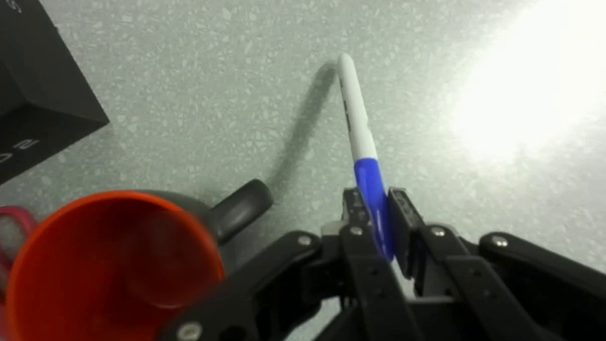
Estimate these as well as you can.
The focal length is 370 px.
Question: Out of the marker at (366, 162) and pixel (535, 153), which is closer in?
Answer: the marker at (366, 162)

Question: What is the depth value of the red-lined black cup at (114, 267)?
Answer: 21.7 cm

Question: distance from pixel (287, 109) to the red-lined black cup at (114, 267)?
Answer: 14.1 cm

Question: Camera distance of pixel (287, 109)?
Answer: 23.9 cm

Question: How far away does pixel (530, 198) sit from the point where this was shot?
Answer: 24.5 cm

Question: What depth does the camera see pixel (28, 231) at?
Answer: 22.1 cm

Question: Could you estimate how far pixel (452, 77) is from the camera?
Answer: 24.3 cm

Question: I'm wondering how far pixel (28, 231) is from the marker at (366, 162).
Answer: 20.3 cm

